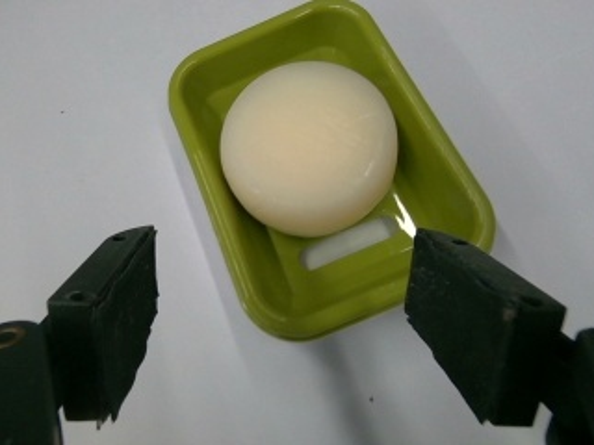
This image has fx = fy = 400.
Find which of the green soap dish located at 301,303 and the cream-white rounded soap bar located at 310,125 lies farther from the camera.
The green soap dish.

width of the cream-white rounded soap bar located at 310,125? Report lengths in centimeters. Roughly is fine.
6 centimeters.

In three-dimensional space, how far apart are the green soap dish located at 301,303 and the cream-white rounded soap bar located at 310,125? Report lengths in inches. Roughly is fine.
3 inches.

